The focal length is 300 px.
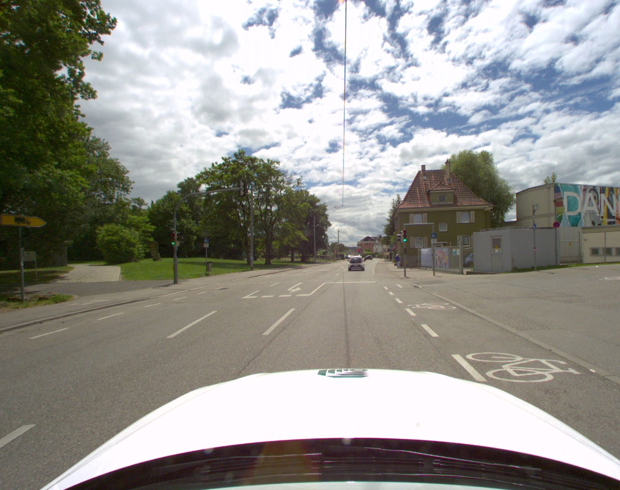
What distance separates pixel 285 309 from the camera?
9172mm

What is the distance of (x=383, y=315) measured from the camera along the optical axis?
7.64m

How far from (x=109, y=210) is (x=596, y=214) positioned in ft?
254

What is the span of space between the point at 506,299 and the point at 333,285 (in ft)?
29.3

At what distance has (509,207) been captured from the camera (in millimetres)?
44321

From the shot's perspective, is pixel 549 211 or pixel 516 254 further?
pixel 549 211

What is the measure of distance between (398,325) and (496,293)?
6069mm

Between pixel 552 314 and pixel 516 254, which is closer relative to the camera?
pixel 552 314

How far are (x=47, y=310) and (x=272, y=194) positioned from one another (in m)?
43.5

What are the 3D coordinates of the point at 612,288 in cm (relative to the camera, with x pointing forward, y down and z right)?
(909, 141, 1000)

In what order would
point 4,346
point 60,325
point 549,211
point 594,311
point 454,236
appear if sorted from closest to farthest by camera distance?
1. point 594,311
2. point 4,346
3. point 60,325
4. point 454,236
5. point 549,211

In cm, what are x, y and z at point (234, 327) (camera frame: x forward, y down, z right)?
(716, 188, -170)

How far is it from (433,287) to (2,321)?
14.8 m

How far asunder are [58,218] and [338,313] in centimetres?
2469

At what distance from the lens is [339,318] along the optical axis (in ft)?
24.3

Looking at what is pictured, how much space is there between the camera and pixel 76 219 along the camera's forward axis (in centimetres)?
2461

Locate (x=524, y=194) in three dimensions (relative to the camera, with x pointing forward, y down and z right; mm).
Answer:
(42648, -7418, 31991)

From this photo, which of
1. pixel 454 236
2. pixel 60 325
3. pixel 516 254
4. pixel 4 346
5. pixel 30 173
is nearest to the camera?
pixel 4 346

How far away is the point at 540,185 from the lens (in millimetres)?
39380

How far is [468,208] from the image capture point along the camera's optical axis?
33.8 meters

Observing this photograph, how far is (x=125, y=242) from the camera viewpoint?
39050 millimetres

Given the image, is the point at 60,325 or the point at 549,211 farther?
the point at 549,211

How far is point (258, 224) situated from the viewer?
47114mm
